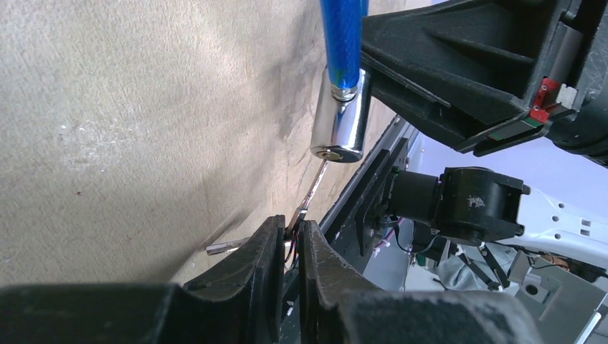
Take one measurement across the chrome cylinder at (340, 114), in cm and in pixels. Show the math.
Actual span ≈ 2.3 cm
Edges: (316, 111), (367, 118)
Span in pixels = √((367 - 316)² + (118 - 111)²) = 51 px
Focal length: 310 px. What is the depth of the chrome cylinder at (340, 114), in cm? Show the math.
Depth = focal length × actual span / span in pixels = 310 × 2.3 / 51 = 14.0 cm
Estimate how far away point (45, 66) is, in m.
0.079
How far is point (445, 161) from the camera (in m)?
0.675
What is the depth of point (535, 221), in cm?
32.6
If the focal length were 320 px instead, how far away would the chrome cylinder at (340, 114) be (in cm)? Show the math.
Depth = focal length × actual span / span in pixels = 320 × 2.3 / 51 = 14.4 cm
